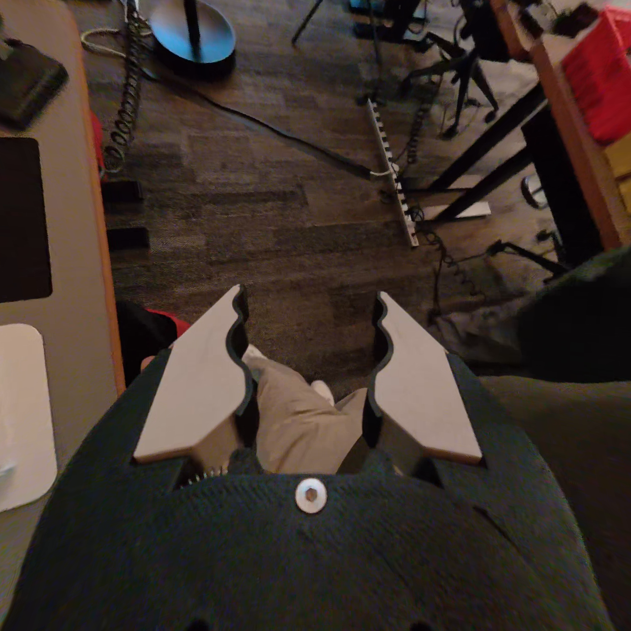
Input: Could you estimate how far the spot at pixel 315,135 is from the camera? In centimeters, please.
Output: 142.0 cm from the camera.
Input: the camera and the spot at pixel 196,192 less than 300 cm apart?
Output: yes
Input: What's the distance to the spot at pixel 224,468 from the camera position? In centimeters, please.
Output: Approximately 6.7 cm.
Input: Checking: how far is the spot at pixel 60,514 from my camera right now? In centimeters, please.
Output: Close to 5.1 cm.
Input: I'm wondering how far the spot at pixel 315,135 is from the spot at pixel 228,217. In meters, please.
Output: My estimate is 0.684 m.
